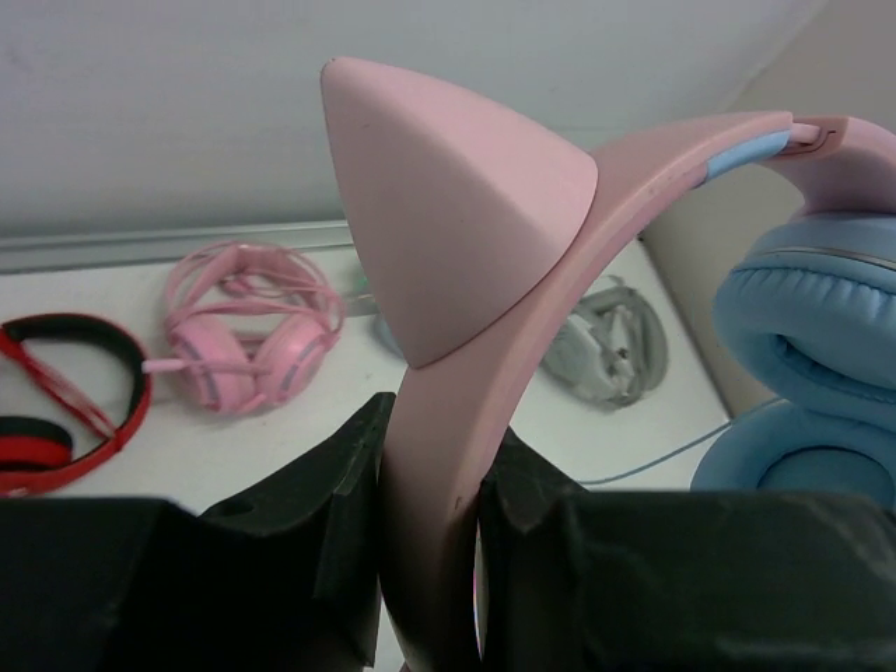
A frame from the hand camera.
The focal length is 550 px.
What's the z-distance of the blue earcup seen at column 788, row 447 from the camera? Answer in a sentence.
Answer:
Relative to the camera, the blue earcup seen at column 788, row 447 sits at a depth of 18.5 centimeters.
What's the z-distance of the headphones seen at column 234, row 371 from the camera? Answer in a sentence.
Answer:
Relative to the camera, the headphones seen at column 234, row 371 sits at a depth of 51.6 centimeters.
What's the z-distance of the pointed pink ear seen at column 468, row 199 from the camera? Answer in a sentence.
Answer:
Relative to the camera, the pointed pink ear seen at column 468, row 199 sits at a depth of 8.3 centimeters.
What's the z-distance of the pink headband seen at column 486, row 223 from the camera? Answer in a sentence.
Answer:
Relative to the camera, the pink headband seen at column 486, row 223 sits at a depth of 8.3 centimeters.
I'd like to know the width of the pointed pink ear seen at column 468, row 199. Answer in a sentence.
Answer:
Edge to edge, the pointed pink ear seen at column 468, row 199 spans 3.8 centimeters.
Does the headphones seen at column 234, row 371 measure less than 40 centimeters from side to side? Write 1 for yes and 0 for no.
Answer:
1
